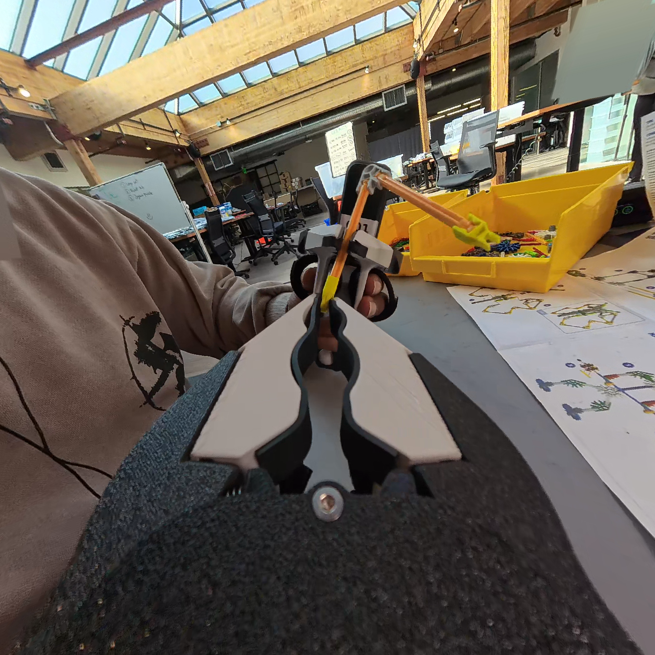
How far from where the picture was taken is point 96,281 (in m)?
0.27

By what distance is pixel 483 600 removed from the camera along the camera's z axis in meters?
0.04

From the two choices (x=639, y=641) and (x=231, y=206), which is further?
(x=231, y=206)

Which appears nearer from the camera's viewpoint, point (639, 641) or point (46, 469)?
point (639, 641)

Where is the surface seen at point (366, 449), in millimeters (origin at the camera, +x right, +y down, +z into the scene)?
(10, 31, 69)

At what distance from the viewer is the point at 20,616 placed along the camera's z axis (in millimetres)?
141

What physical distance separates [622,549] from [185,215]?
340.2cm

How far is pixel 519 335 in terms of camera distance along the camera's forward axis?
30.4 centimetres

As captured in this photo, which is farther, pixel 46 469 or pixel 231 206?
pixel 231 206

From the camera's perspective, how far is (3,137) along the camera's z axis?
14.947ft

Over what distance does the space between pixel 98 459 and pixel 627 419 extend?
0.38 meters

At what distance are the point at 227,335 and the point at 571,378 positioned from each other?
0.39 metres

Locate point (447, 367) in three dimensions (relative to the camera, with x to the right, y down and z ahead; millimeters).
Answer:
(127, 43, 291)

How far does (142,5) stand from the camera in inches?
146.90

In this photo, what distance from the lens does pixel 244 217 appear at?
3974 mm

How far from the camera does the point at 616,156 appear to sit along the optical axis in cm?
382.7

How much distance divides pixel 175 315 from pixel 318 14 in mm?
5861
